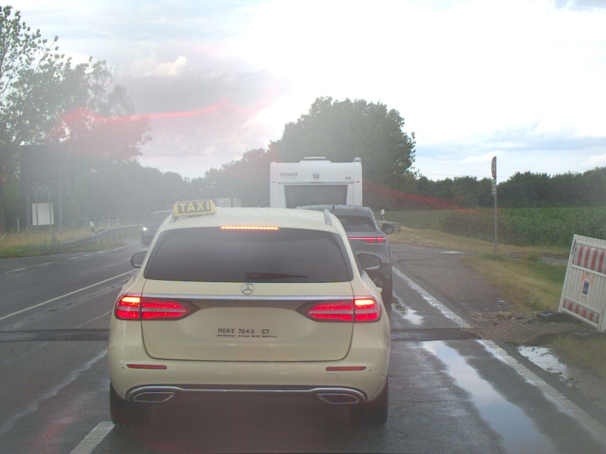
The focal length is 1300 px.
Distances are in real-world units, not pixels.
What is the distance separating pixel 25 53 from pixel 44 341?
174 ft

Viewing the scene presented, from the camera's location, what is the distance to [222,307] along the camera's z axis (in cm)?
759

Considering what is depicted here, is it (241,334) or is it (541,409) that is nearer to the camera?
(241,334)

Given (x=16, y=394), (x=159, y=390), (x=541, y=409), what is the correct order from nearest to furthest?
(x=159, y=390), (x=541, y=409), (x=16, y=394)

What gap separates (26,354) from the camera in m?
13.1

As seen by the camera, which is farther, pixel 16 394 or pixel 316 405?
pixel 16 394

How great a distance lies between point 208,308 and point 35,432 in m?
1.81

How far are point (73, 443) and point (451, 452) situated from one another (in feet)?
7.74

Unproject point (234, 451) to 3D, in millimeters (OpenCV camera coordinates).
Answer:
(-400, 1297, 7559)

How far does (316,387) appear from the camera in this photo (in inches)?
297

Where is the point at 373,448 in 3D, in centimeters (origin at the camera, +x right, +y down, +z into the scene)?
(41, 129, 759)

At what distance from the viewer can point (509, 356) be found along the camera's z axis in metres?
13.0

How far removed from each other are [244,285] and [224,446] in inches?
37.1

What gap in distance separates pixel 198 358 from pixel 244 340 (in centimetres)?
29

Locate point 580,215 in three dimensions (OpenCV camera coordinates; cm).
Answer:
(1140, -46, 5338)

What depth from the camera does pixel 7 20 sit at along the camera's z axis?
207ft

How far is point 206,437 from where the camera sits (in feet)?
24.6

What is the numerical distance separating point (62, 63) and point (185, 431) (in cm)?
5926

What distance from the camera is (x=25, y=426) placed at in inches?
348

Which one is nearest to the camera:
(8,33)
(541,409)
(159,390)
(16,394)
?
(159,390)

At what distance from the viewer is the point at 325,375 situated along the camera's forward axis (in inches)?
297

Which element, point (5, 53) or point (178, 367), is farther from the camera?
point (5, 53)

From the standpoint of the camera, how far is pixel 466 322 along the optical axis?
16.7 meters
